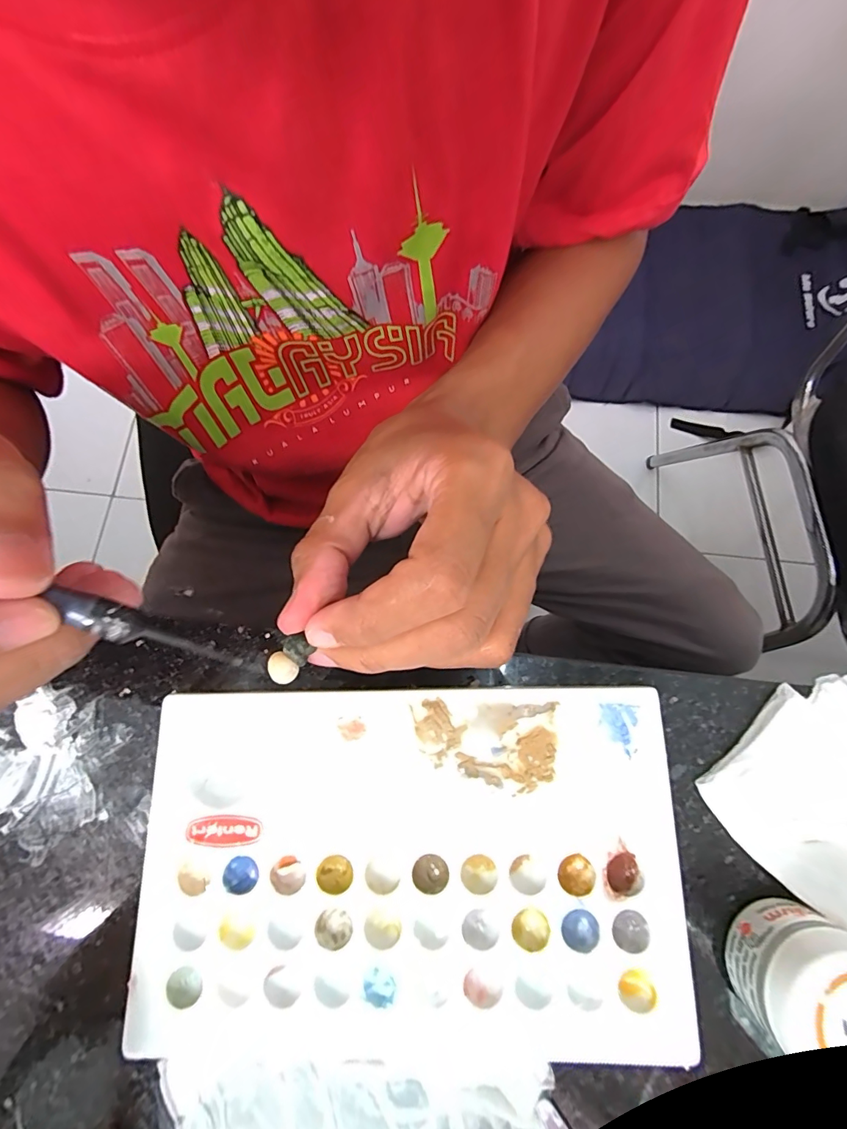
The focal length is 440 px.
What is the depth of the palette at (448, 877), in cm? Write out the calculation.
Edge pixels: (142, 869), (681, 880)
Physical size ≈ 15.9 cm
Size in pixels = √((681 − 142)² + (880 − 869)²) = 539 px
Distance = focal length × physical size / size in pixels = 440 × 15.9 / 539 = 13.0 cm
